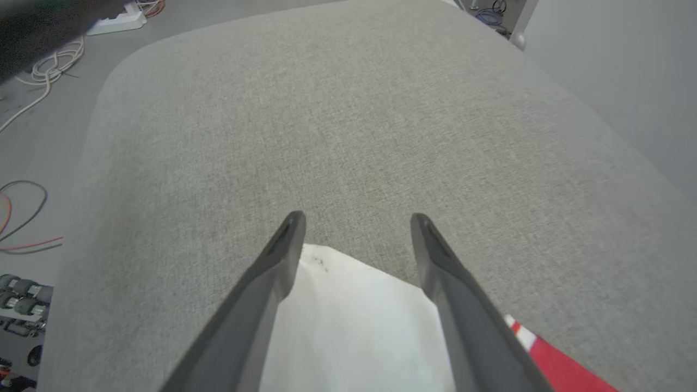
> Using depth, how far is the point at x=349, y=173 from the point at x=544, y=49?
0.56m
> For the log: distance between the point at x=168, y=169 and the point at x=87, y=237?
0.07m
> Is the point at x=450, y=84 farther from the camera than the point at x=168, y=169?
yes
